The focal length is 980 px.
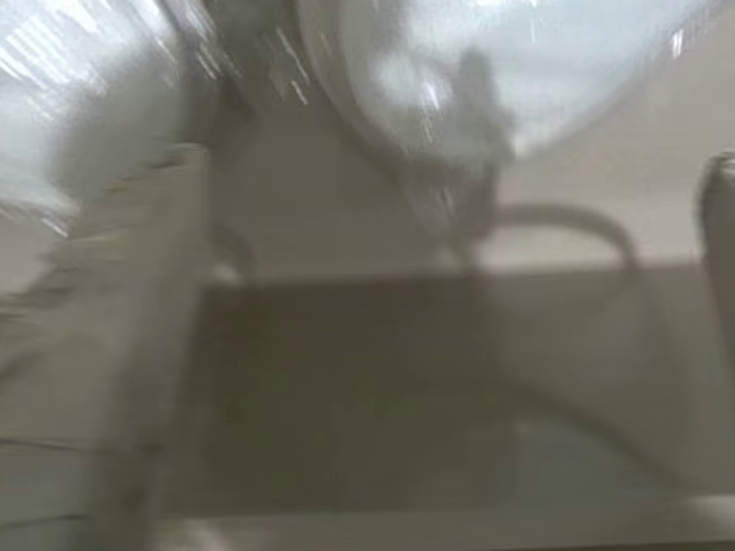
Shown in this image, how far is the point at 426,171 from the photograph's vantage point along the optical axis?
1.135 feet

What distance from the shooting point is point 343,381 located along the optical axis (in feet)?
1.075

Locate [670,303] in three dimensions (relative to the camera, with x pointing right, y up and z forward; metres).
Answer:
(0.108, -0.010, 0.348)

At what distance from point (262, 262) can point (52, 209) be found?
0.252 ft

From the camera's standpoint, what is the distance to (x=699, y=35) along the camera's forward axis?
12.73 inches

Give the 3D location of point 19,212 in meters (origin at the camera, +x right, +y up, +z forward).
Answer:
(-0.126, 0.023, 0.351)

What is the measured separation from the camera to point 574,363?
1.073ft

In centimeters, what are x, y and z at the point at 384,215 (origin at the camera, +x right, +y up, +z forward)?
(0.6, 2.2, 35.5)

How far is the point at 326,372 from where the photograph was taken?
0.331 meters

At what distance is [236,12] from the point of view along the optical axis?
320 mm

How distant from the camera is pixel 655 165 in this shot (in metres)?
0.347

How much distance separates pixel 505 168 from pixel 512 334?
0.193ft

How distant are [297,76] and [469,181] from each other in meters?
0.072

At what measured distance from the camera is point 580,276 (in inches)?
14.23

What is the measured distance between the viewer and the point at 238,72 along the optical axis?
329mm
